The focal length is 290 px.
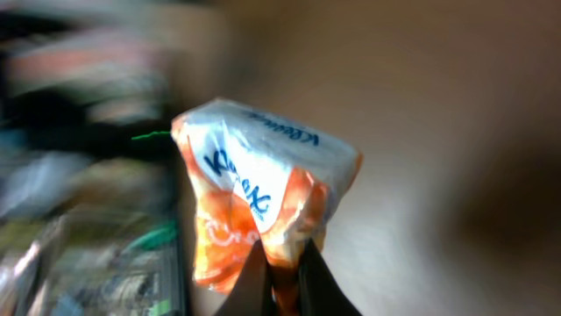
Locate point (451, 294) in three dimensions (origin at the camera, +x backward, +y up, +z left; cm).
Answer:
(-13.6, -6.6, -8.4)

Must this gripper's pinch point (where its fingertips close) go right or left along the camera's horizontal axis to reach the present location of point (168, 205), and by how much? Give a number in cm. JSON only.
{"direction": "left", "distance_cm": 14.5}

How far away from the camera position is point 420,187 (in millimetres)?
155

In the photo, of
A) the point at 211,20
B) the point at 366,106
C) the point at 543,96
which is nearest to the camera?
the point at 543,96

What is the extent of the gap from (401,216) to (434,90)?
72 mm

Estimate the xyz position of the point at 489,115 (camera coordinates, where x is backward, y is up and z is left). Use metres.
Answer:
(-0.136, 0.020, -0.102)

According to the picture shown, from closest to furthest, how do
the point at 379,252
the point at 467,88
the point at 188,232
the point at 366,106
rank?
the point at 467,88
the point at 379,252
the point at 366,106
the point at 188,232

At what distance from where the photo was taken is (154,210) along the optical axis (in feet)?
1.233

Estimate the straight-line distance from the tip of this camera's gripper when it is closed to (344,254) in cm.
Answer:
10.3

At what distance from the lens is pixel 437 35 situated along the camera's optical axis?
16.1cm

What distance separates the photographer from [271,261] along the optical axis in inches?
3.24

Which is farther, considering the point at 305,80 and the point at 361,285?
the point at 305,80

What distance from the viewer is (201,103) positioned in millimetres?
389

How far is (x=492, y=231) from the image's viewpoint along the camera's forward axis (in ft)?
0.420

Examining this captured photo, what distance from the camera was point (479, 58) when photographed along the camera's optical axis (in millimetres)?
143

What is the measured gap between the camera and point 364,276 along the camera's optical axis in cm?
17.0

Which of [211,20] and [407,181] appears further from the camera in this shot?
[211,20]

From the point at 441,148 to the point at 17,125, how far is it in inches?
13.64

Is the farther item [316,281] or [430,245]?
[430,245]

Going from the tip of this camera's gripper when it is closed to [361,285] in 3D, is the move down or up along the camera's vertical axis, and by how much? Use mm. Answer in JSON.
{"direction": "down", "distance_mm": 43}

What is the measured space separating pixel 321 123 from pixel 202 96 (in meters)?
0.225

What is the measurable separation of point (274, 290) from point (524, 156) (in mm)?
123

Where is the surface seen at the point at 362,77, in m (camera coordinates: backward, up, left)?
(-0.195, 0.054, -0.058)

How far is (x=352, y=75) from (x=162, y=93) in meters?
0.375

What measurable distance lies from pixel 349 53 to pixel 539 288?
0.167 meters

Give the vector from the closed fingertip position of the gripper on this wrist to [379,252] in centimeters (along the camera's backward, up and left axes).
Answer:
(-7.2, -2.1, -6.0)

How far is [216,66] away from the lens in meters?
0.372
